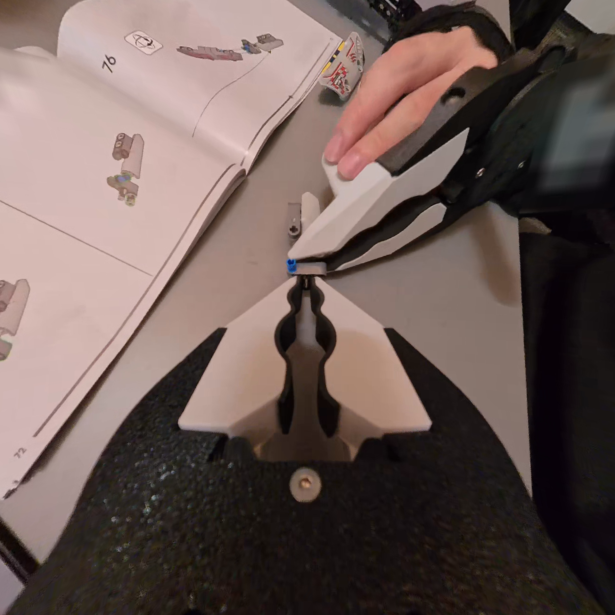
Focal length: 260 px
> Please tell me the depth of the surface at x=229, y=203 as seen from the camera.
Looks like 16.7 centimeters.
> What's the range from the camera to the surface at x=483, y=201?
Roughly 17.3 centimeters from the viewpoint.
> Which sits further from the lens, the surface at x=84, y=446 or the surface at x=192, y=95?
The farther one is the surface at x=192, y=95.
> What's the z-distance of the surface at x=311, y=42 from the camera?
About 23.1 centimeters.
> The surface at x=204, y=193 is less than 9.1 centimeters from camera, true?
No.
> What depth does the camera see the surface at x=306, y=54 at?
Depth: 22.5 centimeters.
